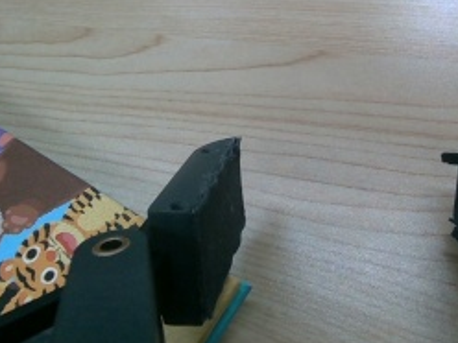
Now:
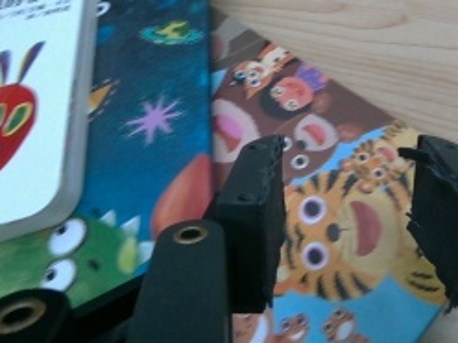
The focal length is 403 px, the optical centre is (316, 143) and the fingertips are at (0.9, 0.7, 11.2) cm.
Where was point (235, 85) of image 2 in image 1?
out of view
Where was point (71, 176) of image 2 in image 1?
out of view
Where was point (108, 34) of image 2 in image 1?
out of view
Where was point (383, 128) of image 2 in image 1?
[68, 203]
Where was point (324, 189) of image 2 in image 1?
out of view
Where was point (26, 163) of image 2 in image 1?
out of view
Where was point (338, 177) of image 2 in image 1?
out of view
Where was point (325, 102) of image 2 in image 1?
out of view
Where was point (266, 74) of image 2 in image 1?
out of view
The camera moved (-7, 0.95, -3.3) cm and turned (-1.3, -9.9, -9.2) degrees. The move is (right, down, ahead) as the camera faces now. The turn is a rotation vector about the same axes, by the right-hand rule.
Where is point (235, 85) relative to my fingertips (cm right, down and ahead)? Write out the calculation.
In image 1: out of view, so can't triangulate
Depth by eye: about 16.7 cm
Right of the camera = (x - centre x) * depth / focal length = (235 - 316) * 16.7 / 403 = -3.4 cm
Down from the camera = (y - centre y) * depth / focal length = (85 - 143) * 16.7 / 403 = -2.4 cm
Offset = (right, down, depth) - fingertips = (-3.4, -2.4, 16.7) - (0.9, 0.7, 11.2) = (-4.3, -3.1, 5.5) cm
Between the fingers? no
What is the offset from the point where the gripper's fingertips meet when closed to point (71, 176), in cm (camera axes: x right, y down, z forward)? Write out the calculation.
In image 1: out of view, so can't triangulate
Depth by eye: about 13.8 cm
Right of the camera = (x - centre x) * depth / focal length = (71 - 316) * 13.8 / 403 = -8.4 cm
Down from the camera = (y - centre y) * depth / focal length = (176 - 143) * 13.8 / 403 = 1.1 cm
Offset = (right, down, depth) - fingertips = (-8.4, 1.1, 13.8) - (0.9, 0.7, 11.2) = (-9.3, 0.4, 2.6) cm
Between the fingers? no
